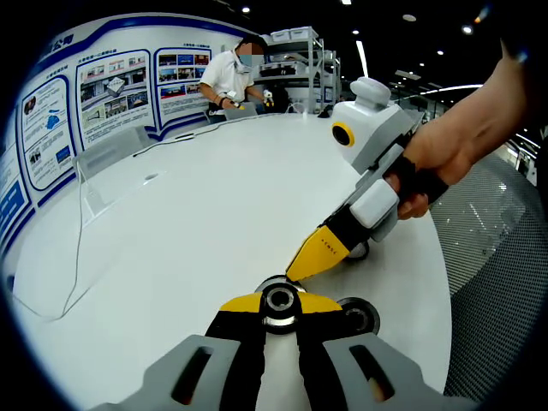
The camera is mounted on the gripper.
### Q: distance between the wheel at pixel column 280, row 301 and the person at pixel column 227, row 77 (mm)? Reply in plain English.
The real-world distance between the wheel at pixel column 280, row 301 and the person at pixel column 227, row 77 is approximately 1621 mm.

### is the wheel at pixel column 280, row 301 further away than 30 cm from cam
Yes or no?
No.

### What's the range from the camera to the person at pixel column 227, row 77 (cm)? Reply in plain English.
Relative to the camera, the person at pixel column 227, row 77 sits at a depth of 116 cm.

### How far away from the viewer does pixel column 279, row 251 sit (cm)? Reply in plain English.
Measured from the camera, pixel column 279, row 251 is 19 cm away.

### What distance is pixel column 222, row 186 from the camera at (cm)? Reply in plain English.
The distance between the lens and pixel column 222, row 186 is 31 cm.

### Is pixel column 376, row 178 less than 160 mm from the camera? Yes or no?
Yes.

